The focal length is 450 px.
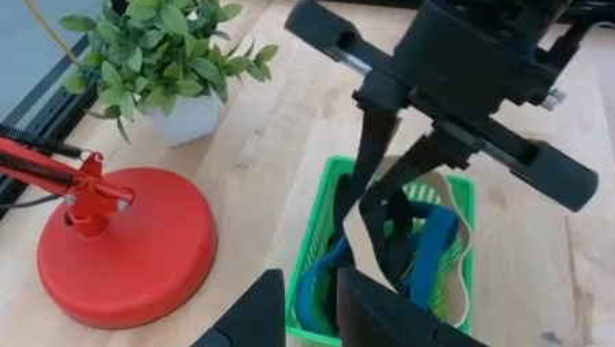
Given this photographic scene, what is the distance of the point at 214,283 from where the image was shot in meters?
0.347

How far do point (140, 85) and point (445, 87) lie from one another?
0.772 ft

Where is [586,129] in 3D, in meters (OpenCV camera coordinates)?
(0.272, -0.042, 0.462)

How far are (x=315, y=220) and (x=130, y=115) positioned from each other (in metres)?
0.169

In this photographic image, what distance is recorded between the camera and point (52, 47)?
6.840 feet

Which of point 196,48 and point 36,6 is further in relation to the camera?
point 36,6

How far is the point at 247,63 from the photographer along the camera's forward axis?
385mm

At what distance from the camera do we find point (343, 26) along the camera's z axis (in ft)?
0.798

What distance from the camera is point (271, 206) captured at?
398mm

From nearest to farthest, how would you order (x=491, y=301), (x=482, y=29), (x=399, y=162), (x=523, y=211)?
(x=482, y=29), (x=399, y=162), (x=491, y=301), (x=523, y=211)

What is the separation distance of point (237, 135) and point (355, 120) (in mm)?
123

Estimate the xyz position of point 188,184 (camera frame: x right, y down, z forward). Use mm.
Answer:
(-104, 10, 380)

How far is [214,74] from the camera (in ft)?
1.176

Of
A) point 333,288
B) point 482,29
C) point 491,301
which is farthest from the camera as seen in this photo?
point 491,301

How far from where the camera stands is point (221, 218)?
0.389 metres

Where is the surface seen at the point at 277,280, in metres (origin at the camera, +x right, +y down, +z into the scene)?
(-0.007, 0.023, 0.096)

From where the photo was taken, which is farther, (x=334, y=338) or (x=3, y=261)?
(x=3, y=261)

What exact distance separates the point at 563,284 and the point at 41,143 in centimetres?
39.8

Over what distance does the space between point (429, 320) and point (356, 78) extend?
461 millimetres

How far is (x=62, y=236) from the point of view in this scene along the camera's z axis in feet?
1.118

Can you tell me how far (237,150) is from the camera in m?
0.444

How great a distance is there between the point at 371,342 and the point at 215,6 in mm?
368

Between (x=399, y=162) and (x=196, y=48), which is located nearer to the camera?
(x=399, y=162)
